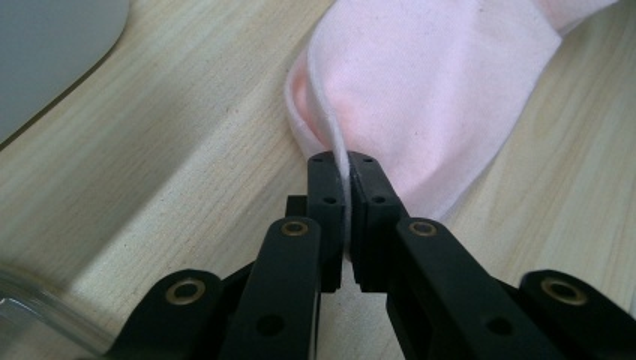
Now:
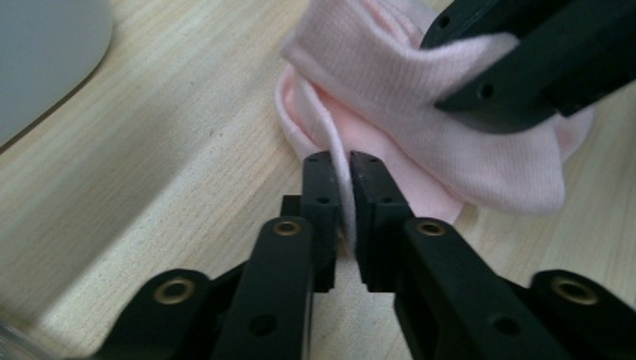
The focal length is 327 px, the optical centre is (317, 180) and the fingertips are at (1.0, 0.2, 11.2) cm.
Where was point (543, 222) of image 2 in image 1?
[552, 195]
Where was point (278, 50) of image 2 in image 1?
[290, 29]
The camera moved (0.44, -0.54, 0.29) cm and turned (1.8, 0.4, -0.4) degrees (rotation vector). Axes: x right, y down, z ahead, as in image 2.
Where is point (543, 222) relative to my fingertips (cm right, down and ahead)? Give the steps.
Same point in image 1: (552, 195)
Lens distortion: small, but the shift is too small to rely on once the turn is undone
Depth ≈ 13.1 cm
Right of the camera = (x - centre x) * depth / focal length = (543 - 317) * 13.1 / 327 = 9.1 cm
Down from the camera = (y - centre y) * depth / focal length = (222 - 180) * 13.1 / 327 = 1.7 cm
From the fingertips = (right, down, depth) - fingertips = (9.1, 1.7, 13.1) - (1.0, 0.2, 11.2) = (8.1, 1.5, 1.9) cm
Between the fingers? no
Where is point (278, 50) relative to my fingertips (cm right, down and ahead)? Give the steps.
Same point in image 1: (290, 29)
Lens distortion: small
With the camera's turn undone = (290, 29) rotated by (-1.8, -0.4, 0.4) degrees = (289, 41)
Disparity in x = 289 - 278 = 11 px
Pixels from centre = 289 - 317 = -28 px
Depth = (focal length * move right - pixels from centre * move ahead) / disparity = (327 * 0.44 - (-28) * 0.29) / 11 = (143.88 - (-8.12)) / 11 = 152 / 11 = 13.8 cm
Right of the camera = (x - centre x) * depth / focal length = (278 - 317) * 13.8 / 327 = -1.6 cm
Down from the camera = (y - centre y) * depth / focal length = (50 - 180) * 13.8 / 327 = -5.5 cm
From the fingertips = (right, down, depth) - fingertips = (-1.6, -5.5, 13.8) - (1.0, 0.2, 11.2) = (-2.6, -5.7, 2.6) cm
Between the fingers? no
